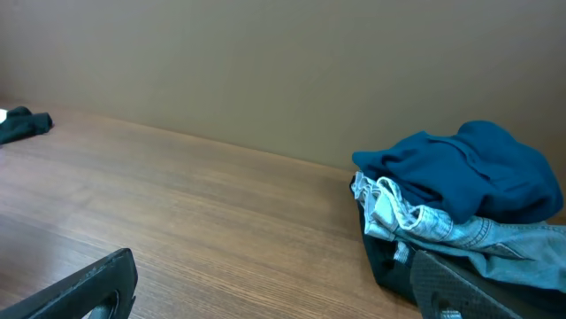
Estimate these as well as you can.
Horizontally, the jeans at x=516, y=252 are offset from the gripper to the right.
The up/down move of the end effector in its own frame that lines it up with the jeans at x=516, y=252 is 6 inches down.
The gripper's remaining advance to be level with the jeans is 7 inches.
